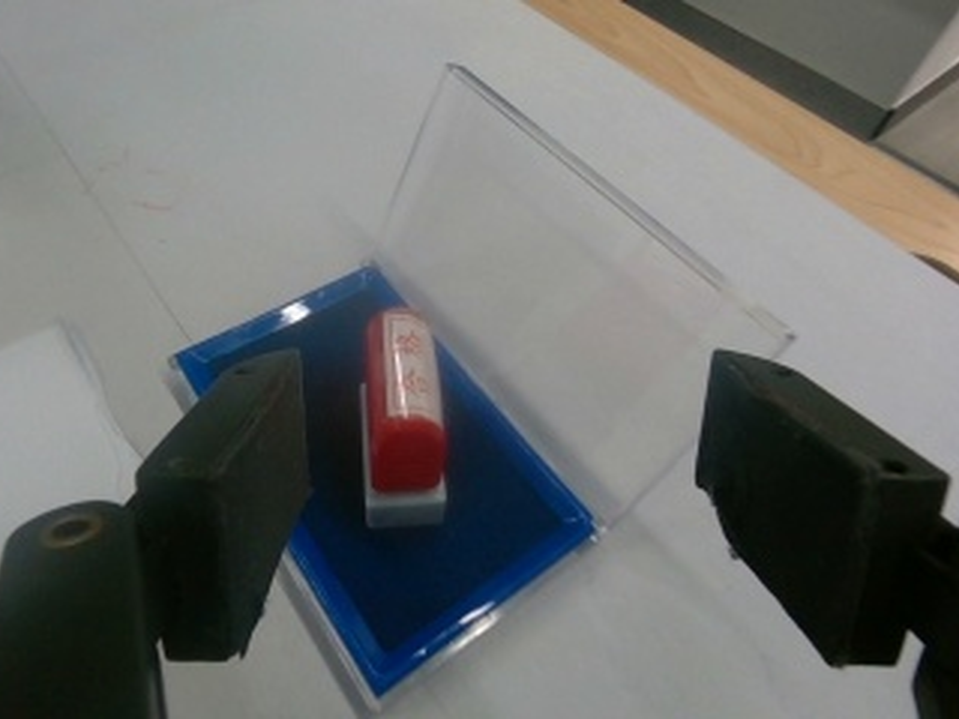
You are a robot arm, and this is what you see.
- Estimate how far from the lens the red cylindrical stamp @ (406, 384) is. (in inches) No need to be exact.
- In camera coordinates, the red cylindrical stamp @ (406, 384) has a depth of 7 inches.
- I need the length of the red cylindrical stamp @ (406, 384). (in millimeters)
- The true length of the red cylindrical stamp @ (406, 384), not its pixel size, is 50 millimeters.
